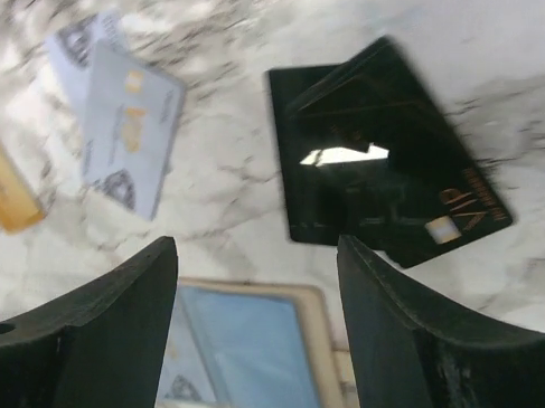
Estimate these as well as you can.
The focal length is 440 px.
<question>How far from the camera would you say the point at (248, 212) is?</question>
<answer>~22.5 cm</answer>
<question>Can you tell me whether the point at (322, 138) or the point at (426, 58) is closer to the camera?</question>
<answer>The point at (426, 58)</answer>
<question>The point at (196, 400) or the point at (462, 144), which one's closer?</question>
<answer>The point at (462, 144)</answer>
